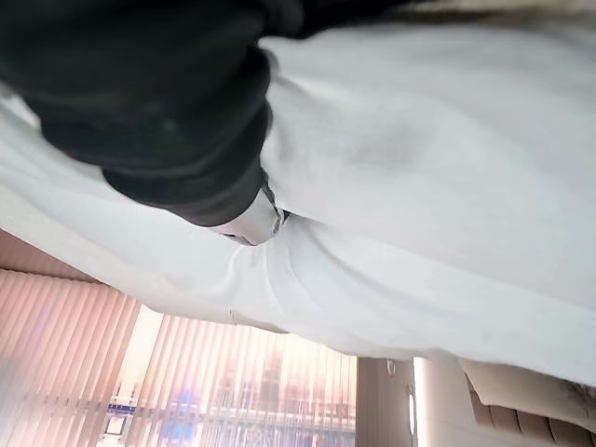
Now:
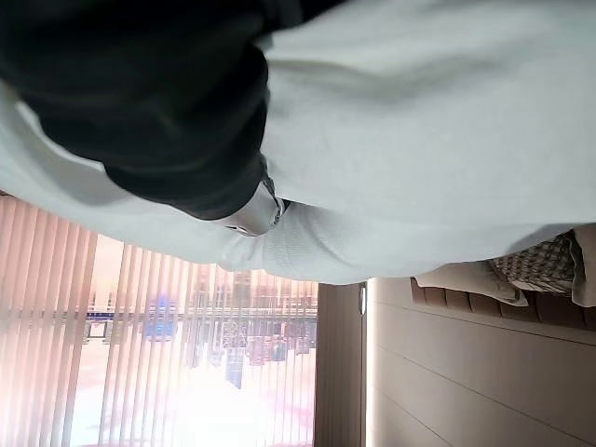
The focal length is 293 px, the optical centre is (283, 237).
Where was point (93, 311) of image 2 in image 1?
[115, 403]
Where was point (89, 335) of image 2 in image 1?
[106, 431]
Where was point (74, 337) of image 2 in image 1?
[91, 431]
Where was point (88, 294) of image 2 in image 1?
[115, 383]
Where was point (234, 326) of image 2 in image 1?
[258, 435]
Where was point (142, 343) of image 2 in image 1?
[157, 445]
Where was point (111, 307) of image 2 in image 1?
[133, 400]
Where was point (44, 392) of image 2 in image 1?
out of view
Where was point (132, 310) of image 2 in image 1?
[154, 405]
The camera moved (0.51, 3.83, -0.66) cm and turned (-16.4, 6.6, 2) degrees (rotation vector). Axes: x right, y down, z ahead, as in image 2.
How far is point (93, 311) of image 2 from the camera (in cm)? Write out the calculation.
In image 1: (115, 403)
Lens distortion: small
With the camera's turn undone = (115, 403) rotated by (16.4, -6.6, -2) degrees = (94, 319)
Parallax in y = 319 - 311 = 8 px, too small to triangulate
Depth by eye ≈ 172.7 cm
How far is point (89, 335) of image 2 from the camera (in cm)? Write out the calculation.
In image 1: (106, 431)
Lens distortion: small
With the camera's turn undone = (106, 431) rotated by (16.4, -6.6, -2) degrees = (91, 342)
Parallax in y = 342 - 335 = 7 px, too small to triangulate
Depth by eye ≈ 171.3 cm
